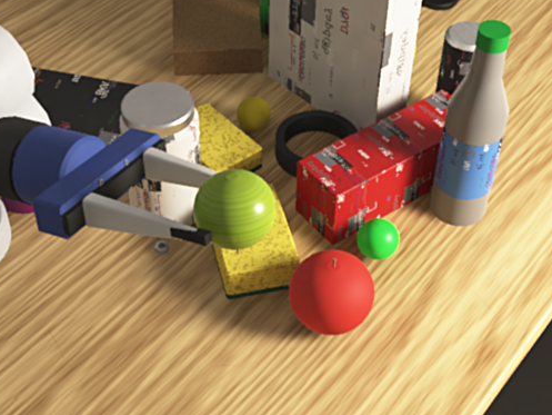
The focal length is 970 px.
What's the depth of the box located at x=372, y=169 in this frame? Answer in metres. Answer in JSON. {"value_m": 0.992}
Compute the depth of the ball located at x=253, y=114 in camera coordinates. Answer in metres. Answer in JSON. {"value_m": 1.112}
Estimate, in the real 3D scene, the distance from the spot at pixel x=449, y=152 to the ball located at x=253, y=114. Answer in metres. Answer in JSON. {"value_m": 0.245}
